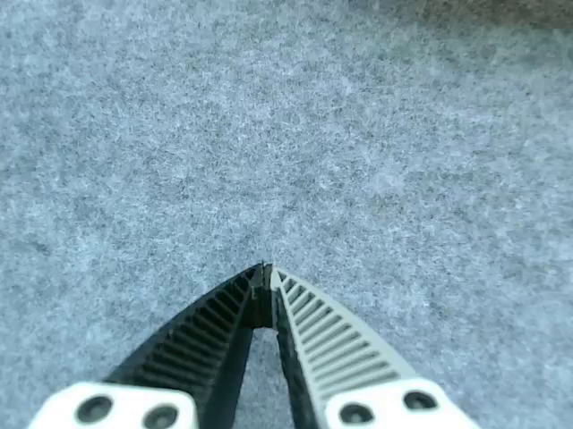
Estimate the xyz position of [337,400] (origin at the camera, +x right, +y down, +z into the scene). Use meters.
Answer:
(0.009, 0.034, 0.073)

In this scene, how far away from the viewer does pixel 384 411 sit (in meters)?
0.071

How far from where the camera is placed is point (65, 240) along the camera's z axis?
138 mm

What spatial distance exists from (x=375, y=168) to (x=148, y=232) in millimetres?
79

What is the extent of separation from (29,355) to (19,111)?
0.276 ft

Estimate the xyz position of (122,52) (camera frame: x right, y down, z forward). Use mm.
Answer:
(-57, -56, 141)

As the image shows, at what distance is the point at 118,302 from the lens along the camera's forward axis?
13.3 cm

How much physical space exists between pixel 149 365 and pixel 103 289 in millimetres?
60

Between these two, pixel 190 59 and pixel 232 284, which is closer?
pixel 232 284

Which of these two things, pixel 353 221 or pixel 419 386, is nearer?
pixel 419 386

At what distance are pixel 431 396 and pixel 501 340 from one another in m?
0.067

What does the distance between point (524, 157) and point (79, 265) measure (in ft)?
0.494

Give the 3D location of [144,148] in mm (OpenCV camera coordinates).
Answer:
(-48, -22, 138)

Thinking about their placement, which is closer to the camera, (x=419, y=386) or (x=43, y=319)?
(x=419, y=386)

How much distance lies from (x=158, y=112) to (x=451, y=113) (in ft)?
0.322

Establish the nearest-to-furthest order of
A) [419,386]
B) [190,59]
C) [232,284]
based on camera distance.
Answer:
[419,386] → [232,284] → [190,59]

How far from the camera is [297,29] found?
138 millimetres

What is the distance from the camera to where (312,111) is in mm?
136

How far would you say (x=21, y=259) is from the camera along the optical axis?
138 mm

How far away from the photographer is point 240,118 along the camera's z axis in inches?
5.39

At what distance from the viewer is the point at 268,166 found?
135 millimetres

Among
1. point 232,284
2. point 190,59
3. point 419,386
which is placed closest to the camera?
point 419,386

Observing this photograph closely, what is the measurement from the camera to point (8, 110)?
0.142m
